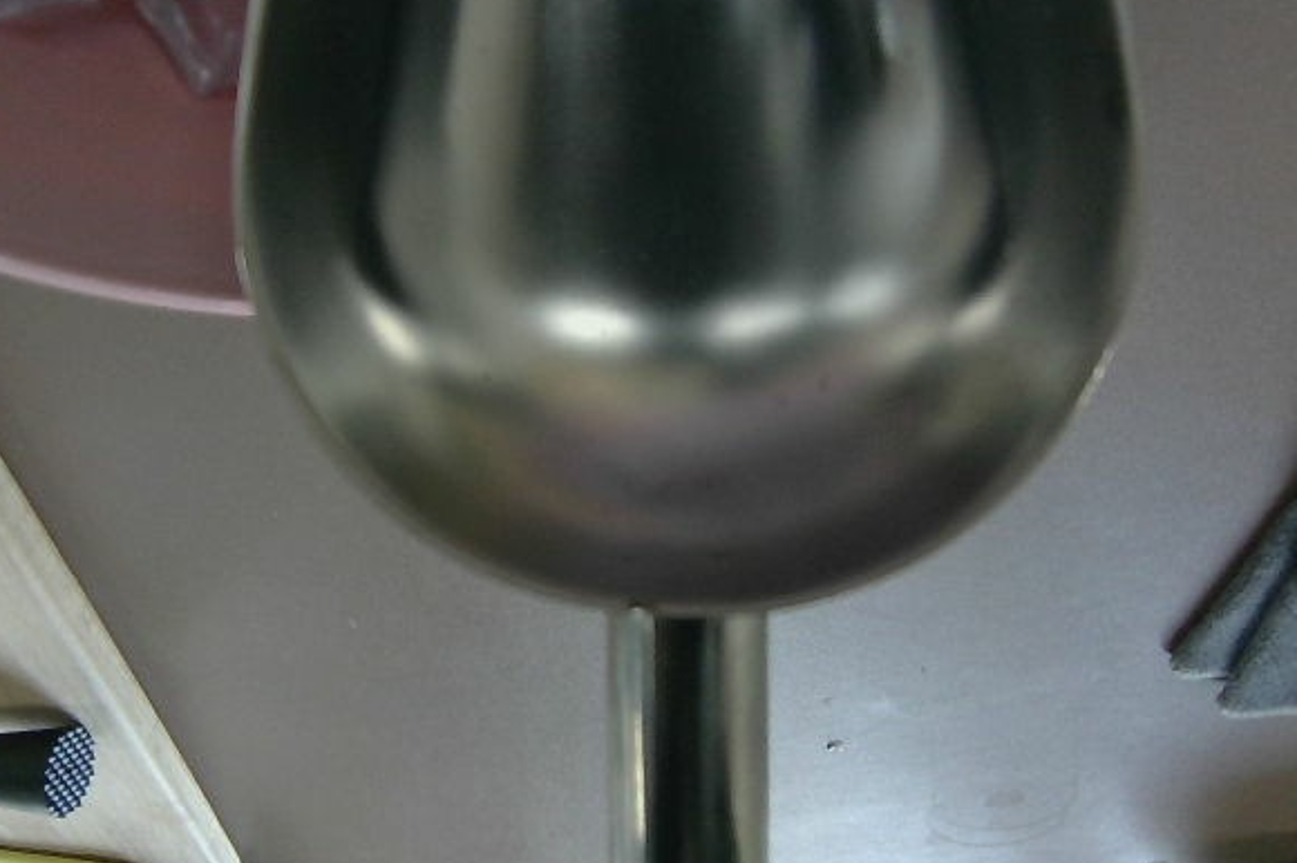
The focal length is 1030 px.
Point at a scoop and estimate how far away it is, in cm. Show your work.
Location: (683, 220)
Edges: (287, 377), (1094, 377)
Apparent span = 1094 − 287 = 807 px
Real span ≈ 10.3 cm
Distance = focal length × real span ÷ apparent span = 1030 × 10.3 ÷ 807 = 13.1 cm
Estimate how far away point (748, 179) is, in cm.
13.0
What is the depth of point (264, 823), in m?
0.48
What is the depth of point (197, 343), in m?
0.28
